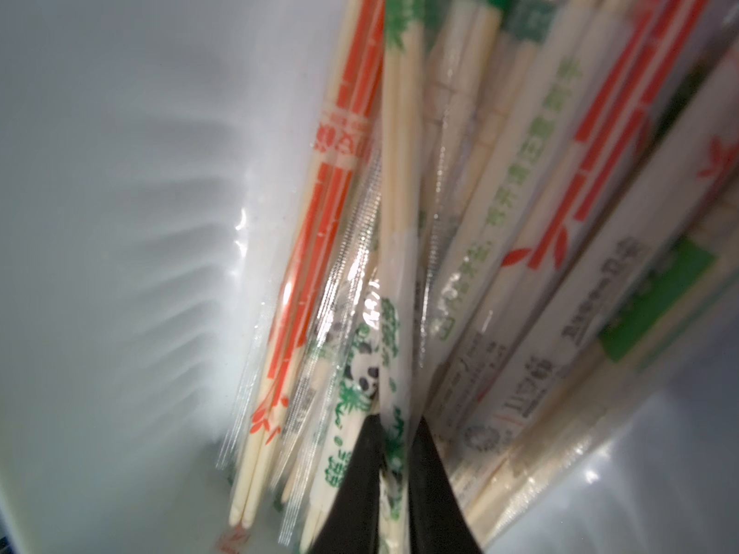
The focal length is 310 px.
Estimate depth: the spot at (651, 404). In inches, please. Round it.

The estimated depth of the spot at (651, 404) from the camera is 3 inches.

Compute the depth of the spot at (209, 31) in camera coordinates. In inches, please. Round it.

In camera coordinates, the spot at (209, 31) has a depth of 3 inches.

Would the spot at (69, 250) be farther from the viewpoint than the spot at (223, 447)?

no

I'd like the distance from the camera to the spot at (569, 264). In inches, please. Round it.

Looking through the camera, the spot at (569, 264) is about 3 inches away.

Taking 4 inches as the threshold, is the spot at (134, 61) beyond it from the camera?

no

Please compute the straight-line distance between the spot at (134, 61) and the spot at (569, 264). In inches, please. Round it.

The 3D distance between the spot at (134, 61) and the spot at (569, 264) comes to 4 inches.

